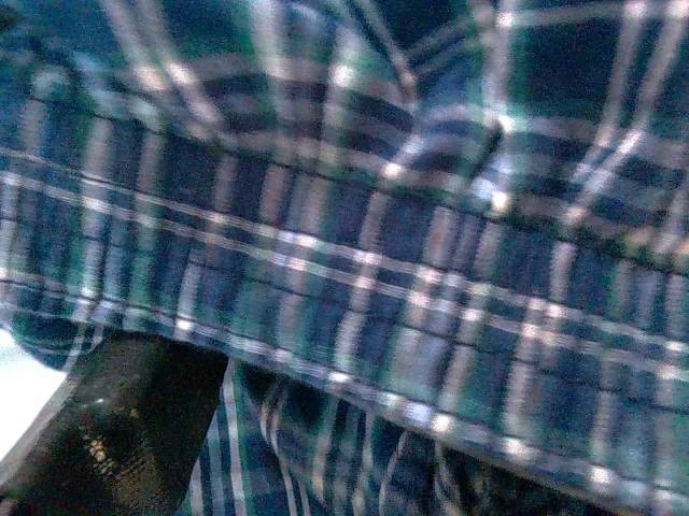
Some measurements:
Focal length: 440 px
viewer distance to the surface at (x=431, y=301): 6.3 cm.
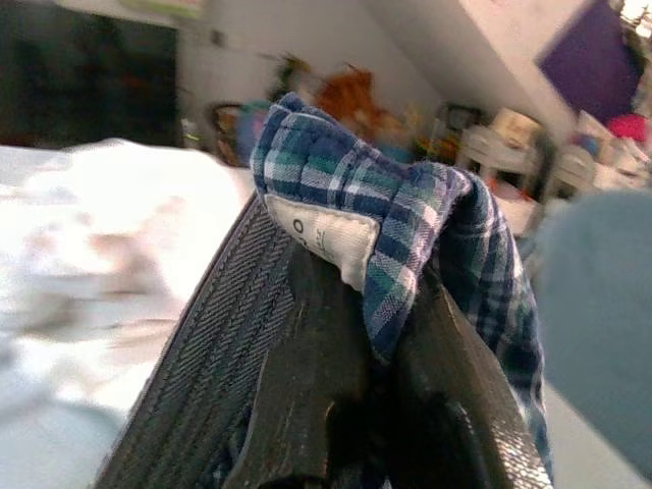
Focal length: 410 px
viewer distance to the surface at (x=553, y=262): 72.1 cm.
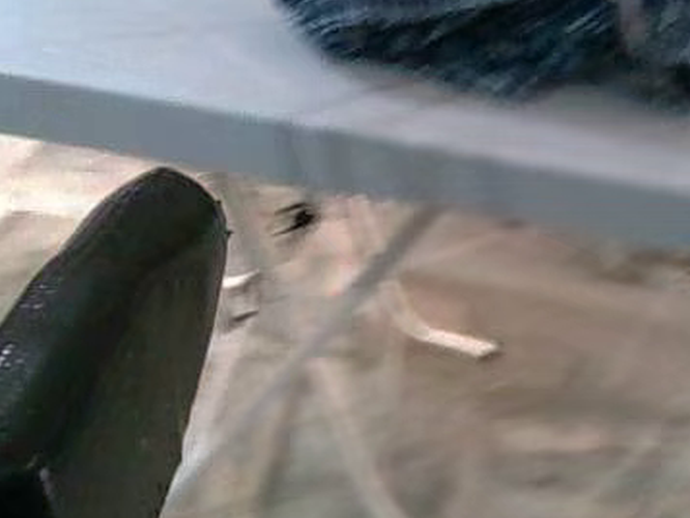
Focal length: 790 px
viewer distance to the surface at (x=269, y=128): 40.5 cm.
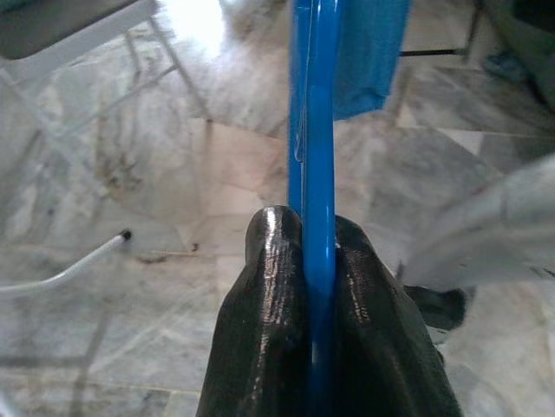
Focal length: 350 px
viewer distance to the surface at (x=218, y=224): 91.8 cm.
